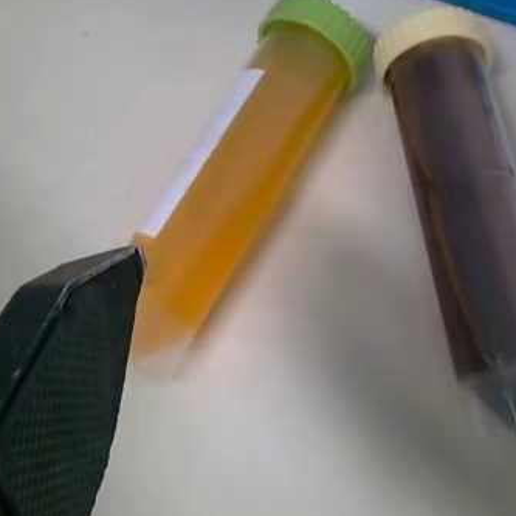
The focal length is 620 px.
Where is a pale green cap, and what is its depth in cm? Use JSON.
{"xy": [310, 11], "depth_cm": 18.5}
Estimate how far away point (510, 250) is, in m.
0.154
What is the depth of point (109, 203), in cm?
19.1
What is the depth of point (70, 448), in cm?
7.0
